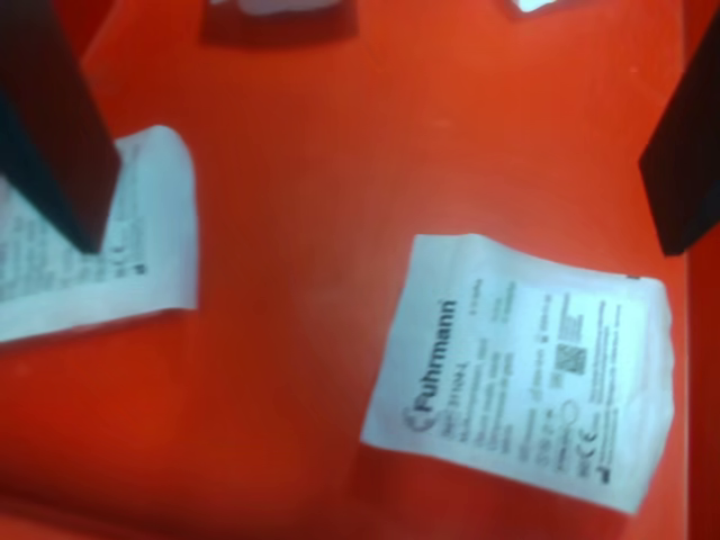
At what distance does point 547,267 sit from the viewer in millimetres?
219

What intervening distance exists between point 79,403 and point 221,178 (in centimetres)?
9.7

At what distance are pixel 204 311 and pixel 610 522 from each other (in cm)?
14.5

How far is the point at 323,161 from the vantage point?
0.271 metres

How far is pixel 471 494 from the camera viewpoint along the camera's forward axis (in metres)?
0.208

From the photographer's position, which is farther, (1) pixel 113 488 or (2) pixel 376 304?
(2) pixel 376 304

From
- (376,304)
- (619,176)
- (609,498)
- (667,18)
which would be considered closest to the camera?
(609,498)

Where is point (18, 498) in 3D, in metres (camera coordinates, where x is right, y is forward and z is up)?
(-0.102, 0.207, -0.071)

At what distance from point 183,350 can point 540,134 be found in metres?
0.162

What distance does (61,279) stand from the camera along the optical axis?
212 mm

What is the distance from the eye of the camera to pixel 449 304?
21.2 centimetres

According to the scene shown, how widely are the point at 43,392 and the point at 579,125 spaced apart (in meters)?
0.223

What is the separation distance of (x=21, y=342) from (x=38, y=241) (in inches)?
1.27

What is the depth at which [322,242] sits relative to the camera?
0.828 feet

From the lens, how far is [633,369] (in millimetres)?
204

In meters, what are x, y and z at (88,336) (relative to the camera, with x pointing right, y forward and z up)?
(-0.092, 0.233, -0.025)

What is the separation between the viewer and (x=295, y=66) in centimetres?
29.7

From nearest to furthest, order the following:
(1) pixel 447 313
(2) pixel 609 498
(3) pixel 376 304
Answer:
(2) pixel 609 498 → (1) pixel 447 313 → (3) pixel 376 304

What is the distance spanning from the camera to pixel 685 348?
0.763 ft

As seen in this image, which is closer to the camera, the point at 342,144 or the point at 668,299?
the point at 668,299

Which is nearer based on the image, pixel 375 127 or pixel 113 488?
pixel 113 488

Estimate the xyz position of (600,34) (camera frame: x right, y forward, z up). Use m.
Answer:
(0.107, 0.308, 0.102)

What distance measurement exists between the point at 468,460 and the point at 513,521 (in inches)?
1.17
